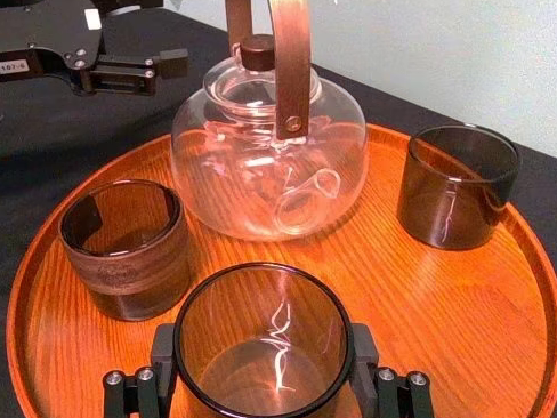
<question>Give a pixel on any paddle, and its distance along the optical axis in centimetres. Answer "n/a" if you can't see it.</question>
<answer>n/a</answer>
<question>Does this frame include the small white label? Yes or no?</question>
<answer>yes</answer>
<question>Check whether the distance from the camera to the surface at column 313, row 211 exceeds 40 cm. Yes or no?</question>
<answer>no</answer>
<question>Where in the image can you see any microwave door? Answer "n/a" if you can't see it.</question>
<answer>n/a</answer>
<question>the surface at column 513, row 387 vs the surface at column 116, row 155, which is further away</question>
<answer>the surface at column 116, row 155</answer>
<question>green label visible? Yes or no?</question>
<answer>no</answer>
